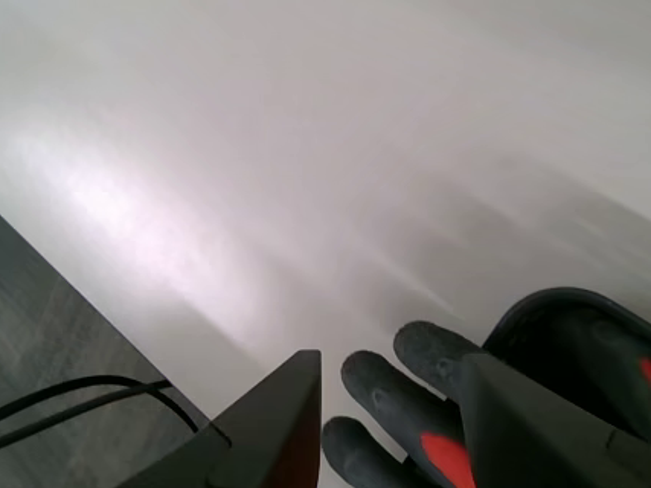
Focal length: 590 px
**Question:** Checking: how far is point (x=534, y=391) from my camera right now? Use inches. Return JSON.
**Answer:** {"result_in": 3.3}

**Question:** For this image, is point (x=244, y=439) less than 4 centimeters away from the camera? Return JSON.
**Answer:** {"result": false}

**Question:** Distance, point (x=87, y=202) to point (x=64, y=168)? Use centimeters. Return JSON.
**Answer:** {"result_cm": 3.3}

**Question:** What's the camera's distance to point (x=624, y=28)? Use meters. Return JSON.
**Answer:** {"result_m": 0.254}

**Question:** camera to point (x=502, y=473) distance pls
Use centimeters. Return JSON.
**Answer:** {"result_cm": 8.2}

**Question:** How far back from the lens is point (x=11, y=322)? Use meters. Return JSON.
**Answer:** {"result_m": 1.532}

